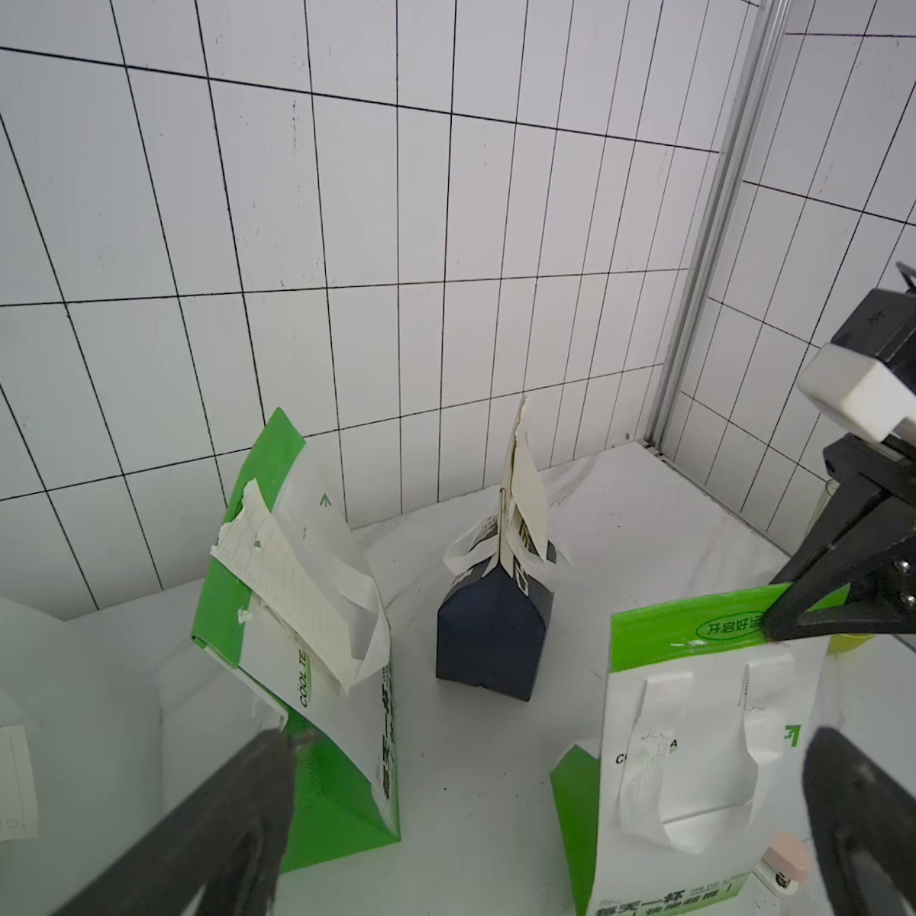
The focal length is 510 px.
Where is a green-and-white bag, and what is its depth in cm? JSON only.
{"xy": [288, 618], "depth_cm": 31.1}
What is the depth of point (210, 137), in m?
0.426
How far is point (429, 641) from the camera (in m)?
0.553
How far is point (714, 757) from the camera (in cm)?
27.3
